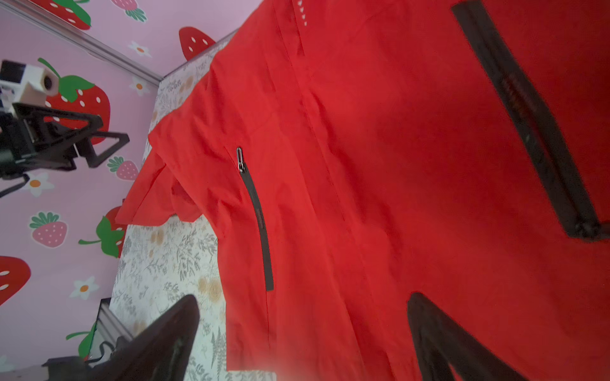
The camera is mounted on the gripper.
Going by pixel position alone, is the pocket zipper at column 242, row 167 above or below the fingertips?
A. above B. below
A. above
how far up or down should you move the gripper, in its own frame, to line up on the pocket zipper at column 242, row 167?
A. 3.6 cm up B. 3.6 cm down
B. 3.6 cm down
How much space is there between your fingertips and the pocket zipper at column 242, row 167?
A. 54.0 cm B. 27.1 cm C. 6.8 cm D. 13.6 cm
B. 27.1 cm
